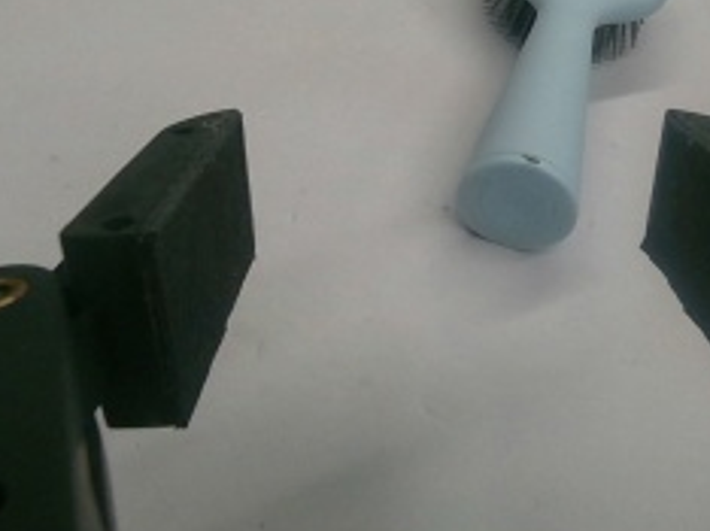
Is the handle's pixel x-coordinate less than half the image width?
No
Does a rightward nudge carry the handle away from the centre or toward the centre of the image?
Away from the centre
